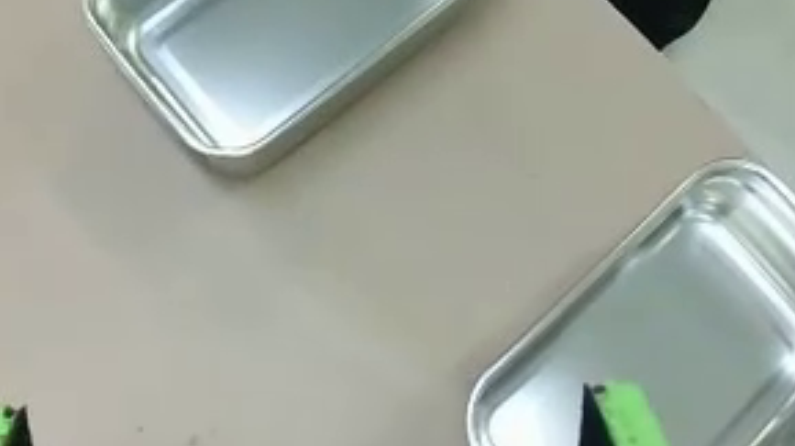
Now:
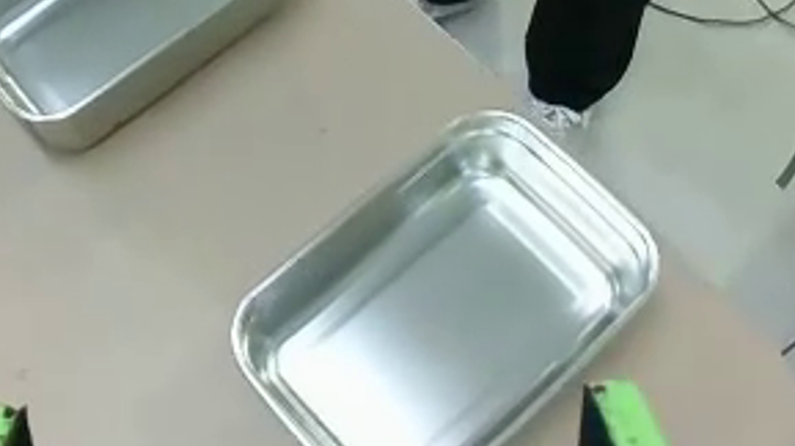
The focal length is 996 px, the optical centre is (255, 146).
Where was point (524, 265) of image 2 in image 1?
[744, 321]
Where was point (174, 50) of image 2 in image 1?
[370, 68]
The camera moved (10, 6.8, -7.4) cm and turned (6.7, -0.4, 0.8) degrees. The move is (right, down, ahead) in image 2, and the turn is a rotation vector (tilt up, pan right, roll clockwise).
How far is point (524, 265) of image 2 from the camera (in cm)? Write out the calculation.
In image 1: (744, 321)
Lens distortion: too large to triangulate
Depth ≈ 48.5 cm
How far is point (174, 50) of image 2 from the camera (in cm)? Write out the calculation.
In image 1: (370, 68)
Lens distortion: small
Corrected for the turn = (370, 68) rotated by (-6.7, 0.4, -0.8) degrees = (376, 183)
Shift in x = 376 - 174 = 202 px
Pixels from centre = 376 - 255 = 121 px
Depth = (focal length · move right - pixels from centre · move ahead) / shift = (996 · 10 - 121 · (-7.4)) / 202 = (9960 - (-895.4)) / 202 = 10855.4 / 202 = 53.7 cm
